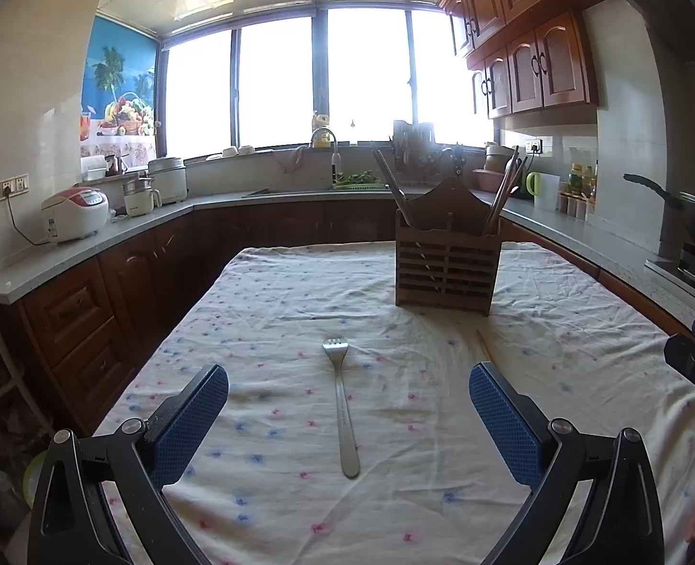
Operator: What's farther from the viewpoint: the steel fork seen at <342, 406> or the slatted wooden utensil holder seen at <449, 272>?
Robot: Probably the slatted wooden utensil holder.
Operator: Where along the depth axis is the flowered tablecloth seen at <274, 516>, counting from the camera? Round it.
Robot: 15cm.
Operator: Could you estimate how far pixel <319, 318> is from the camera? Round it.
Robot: 39cm or so.
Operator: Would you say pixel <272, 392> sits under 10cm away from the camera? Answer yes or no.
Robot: No
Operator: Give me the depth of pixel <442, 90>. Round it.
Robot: Depth: 175cm.
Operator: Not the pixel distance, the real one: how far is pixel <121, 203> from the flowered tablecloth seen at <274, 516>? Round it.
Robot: Somewhere around 183cm.
